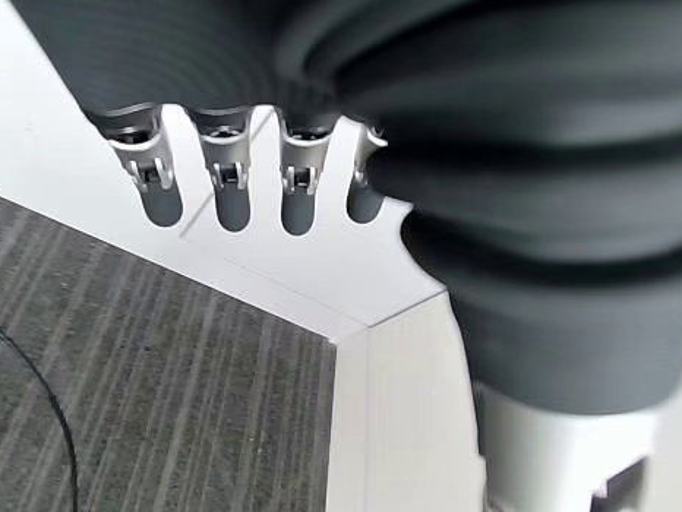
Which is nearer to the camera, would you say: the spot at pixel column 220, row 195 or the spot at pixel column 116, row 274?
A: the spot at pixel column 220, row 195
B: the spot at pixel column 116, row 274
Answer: A
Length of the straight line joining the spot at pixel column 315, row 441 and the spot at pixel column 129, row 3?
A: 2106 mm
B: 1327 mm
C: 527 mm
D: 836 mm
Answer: D
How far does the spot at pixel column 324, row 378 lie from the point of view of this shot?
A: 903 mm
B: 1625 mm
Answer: A
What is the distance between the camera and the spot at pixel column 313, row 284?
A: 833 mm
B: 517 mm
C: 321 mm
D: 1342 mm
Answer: A
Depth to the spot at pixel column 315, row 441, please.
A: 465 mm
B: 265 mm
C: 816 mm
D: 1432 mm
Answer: C
